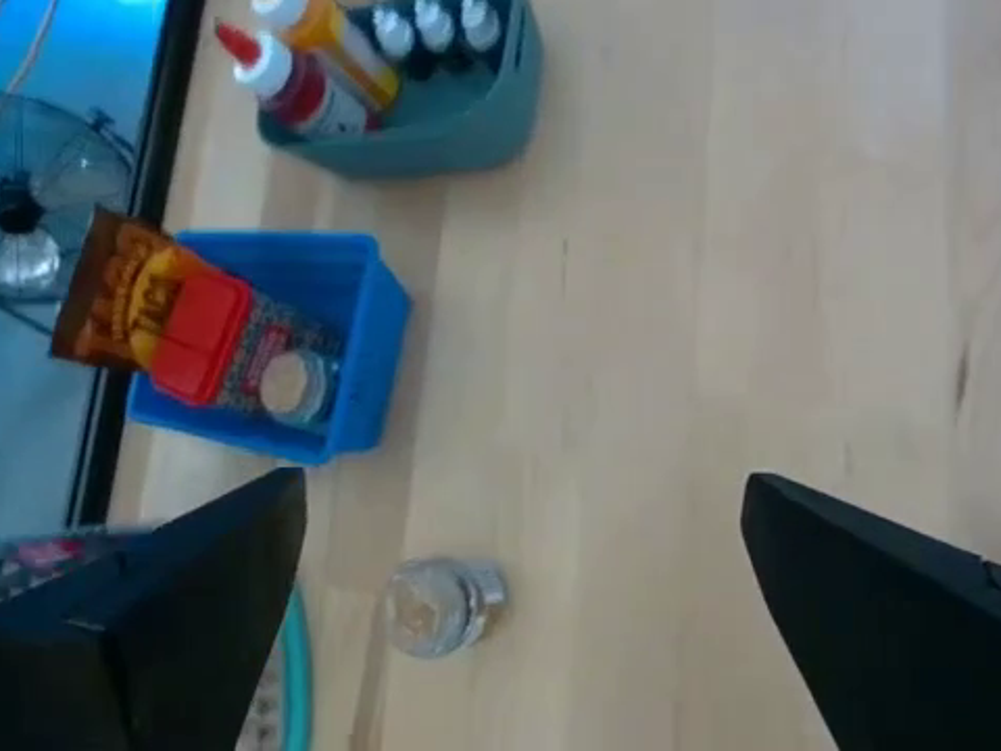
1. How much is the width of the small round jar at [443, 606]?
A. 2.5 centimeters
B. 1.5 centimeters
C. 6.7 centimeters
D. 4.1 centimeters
D.
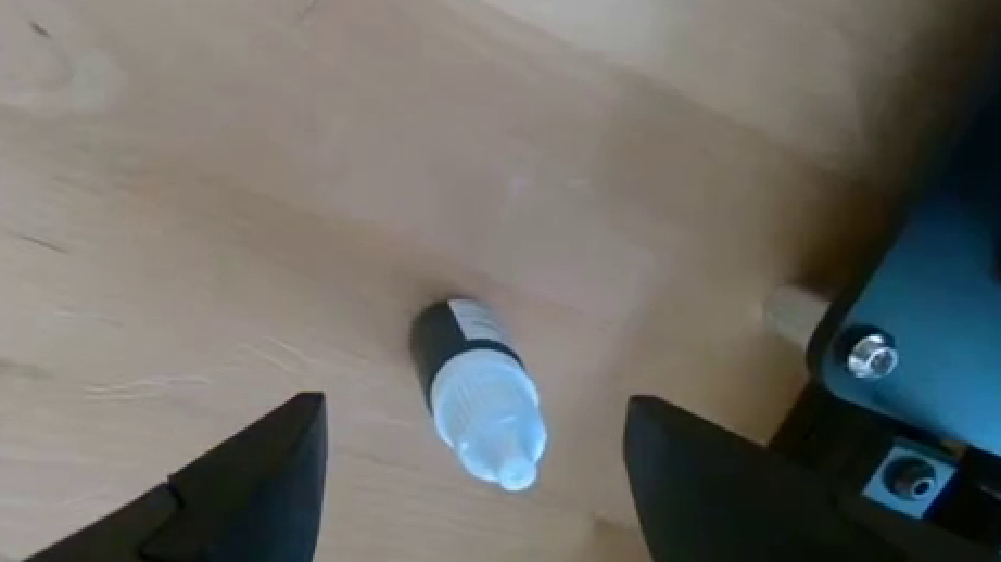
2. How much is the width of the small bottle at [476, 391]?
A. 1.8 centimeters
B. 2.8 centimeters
A.
